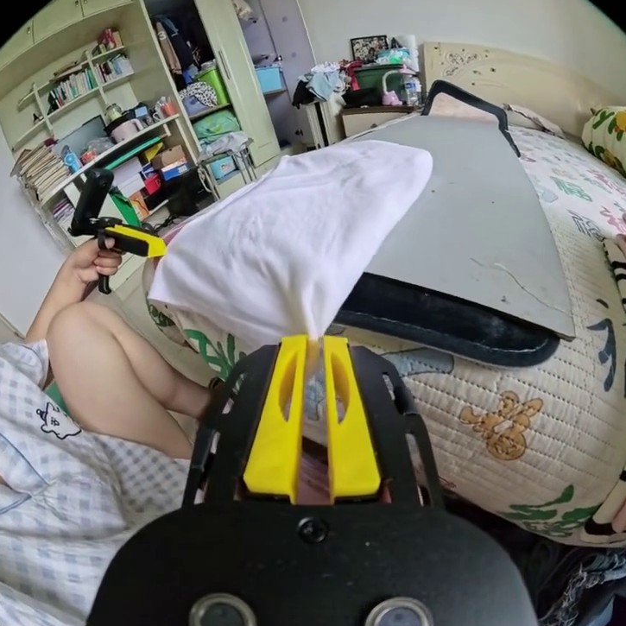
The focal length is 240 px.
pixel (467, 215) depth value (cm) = 25
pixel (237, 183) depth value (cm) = 230
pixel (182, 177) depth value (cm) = 183
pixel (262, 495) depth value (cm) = 5
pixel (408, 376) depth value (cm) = 19
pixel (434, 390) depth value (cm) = 17
